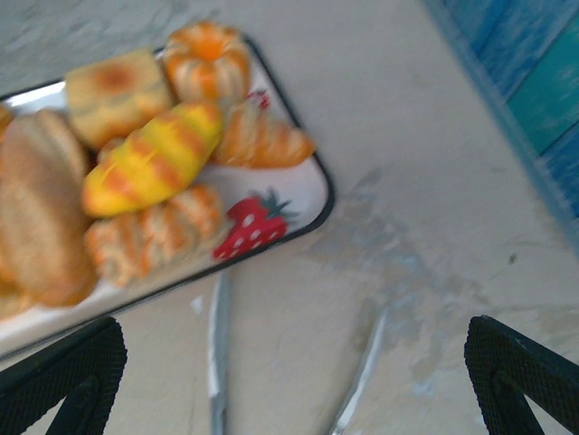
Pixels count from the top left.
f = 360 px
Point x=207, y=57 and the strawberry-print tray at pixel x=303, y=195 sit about 17.3 centimeters from each other.
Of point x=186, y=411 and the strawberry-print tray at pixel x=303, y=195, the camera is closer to point x=186, y=411.
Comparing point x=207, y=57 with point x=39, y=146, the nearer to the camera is point x=39, y=146.
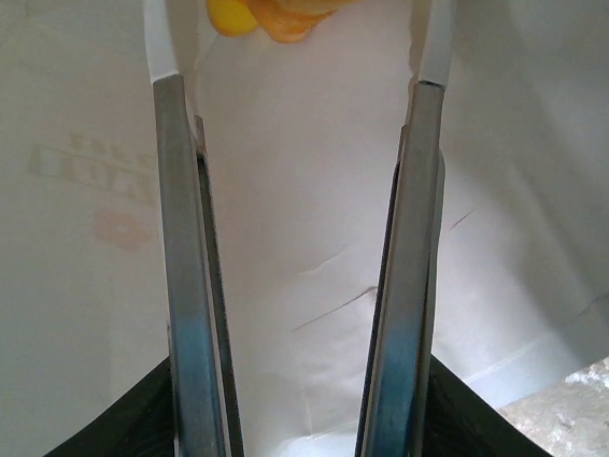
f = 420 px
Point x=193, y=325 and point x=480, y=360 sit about 13.7 centimeters from each other.
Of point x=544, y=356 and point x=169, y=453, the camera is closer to point x=169, y=453.
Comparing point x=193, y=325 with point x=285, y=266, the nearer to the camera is point x=193, y=325.
